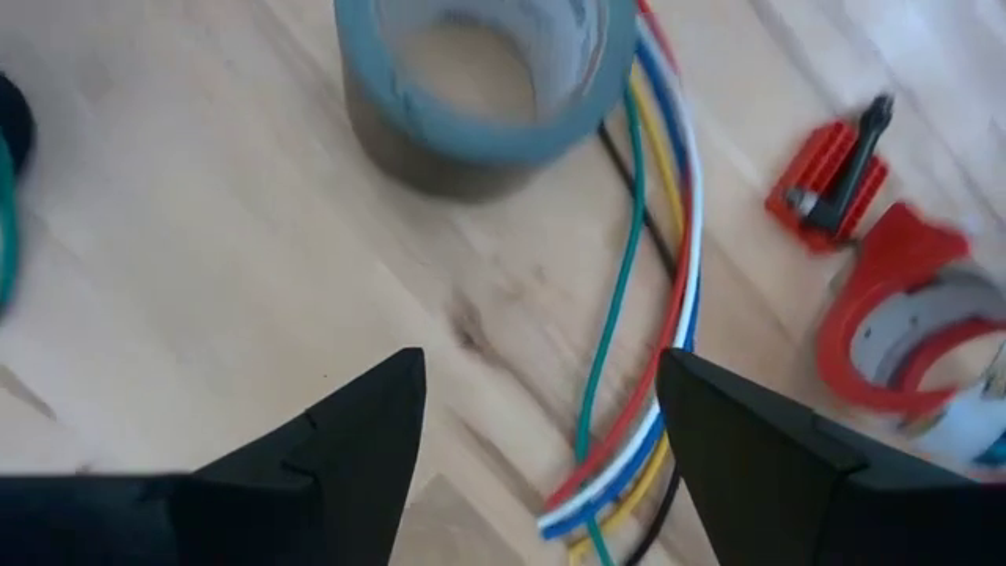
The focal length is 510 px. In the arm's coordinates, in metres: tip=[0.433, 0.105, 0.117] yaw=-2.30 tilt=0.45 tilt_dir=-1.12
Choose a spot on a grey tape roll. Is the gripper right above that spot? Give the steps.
Grey tape roll: at (459, 154)
Spot straight below the gripper: (473, 332)
Error right in the picture ≈ -0.014 m
Error up in the picture ≈ 0.062 m
Picture right, in the arm's axes = (cos(yaw), sin(yaw)) = (cos(-2.30), sin(-2.30)) = (-0.666, -0.746)
Picture up, in the arm's axes = (-sin(yaw), cos(yaw)) = (0.746, -0.666)
Move = error right × picture right + error up × picture up = -0.014 × (-0.666, -0.746) + 0.062 × (0.746, -0.666) = (0.056, -0.031) m
New position = tip + move = (0.433, 0.105) + (0.056, -0.031) = (0.489, 0.074) m
Distance to move = √(0.056² + (-0.031)²) = 0.064 m
Lined up (within 0.02 m)? 0.064 ≥ 0.02, so no
